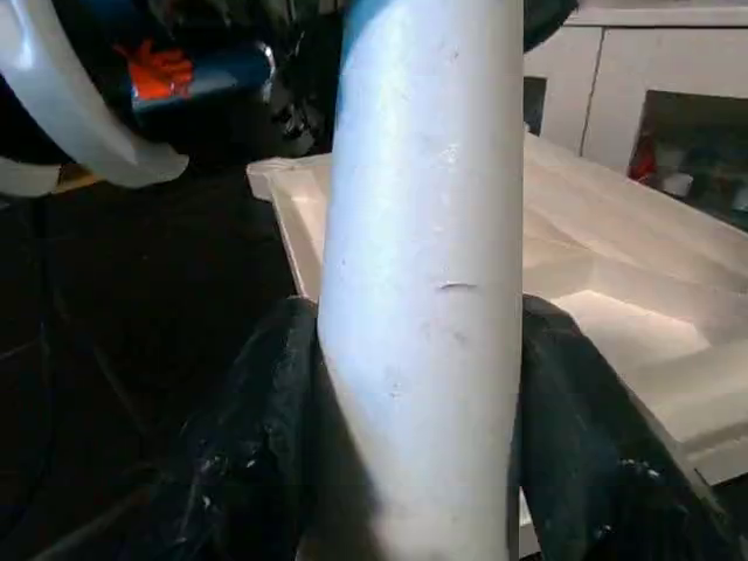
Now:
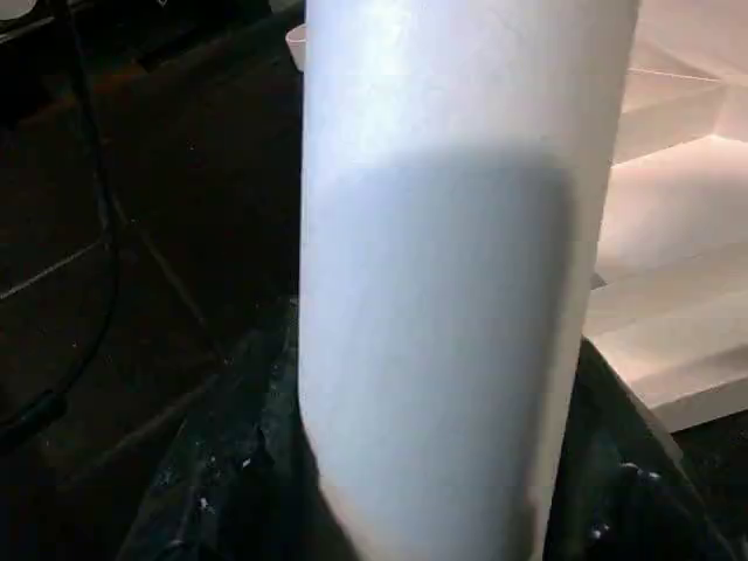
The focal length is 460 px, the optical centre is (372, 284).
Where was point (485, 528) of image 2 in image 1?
out of view
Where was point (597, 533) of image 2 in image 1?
on the gripper
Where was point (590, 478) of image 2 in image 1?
on the gripper
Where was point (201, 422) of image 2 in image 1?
on the gripper
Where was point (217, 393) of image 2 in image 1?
on the gripper
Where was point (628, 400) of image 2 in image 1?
on the gripper
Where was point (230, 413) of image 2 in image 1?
on the gripper
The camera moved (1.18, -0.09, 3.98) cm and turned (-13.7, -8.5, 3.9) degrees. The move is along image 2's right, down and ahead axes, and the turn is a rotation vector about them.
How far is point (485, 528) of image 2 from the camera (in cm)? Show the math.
Same point in image 1: out of view, so can't triangulate
Estimated depth ≈ 7.3 cm
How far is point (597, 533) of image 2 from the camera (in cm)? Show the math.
Same point in image 1: it moves with the camera, so can't triangulate
Estimated depth ≈ 6.6 cm
